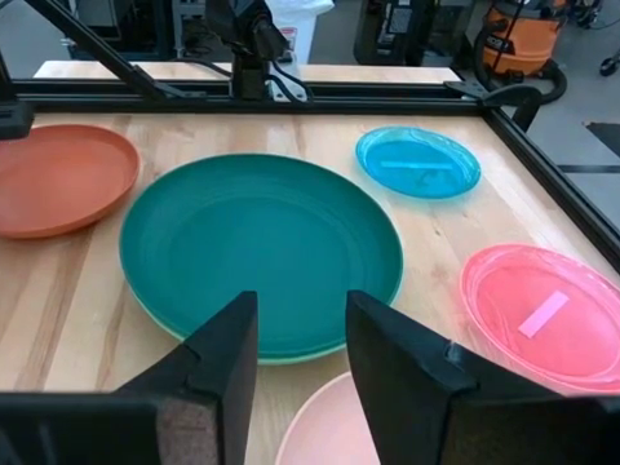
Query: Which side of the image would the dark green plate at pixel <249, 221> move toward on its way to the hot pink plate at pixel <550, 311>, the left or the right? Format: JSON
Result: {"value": "right"}
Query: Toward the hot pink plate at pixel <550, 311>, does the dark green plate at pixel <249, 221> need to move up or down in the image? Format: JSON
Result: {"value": "down"}
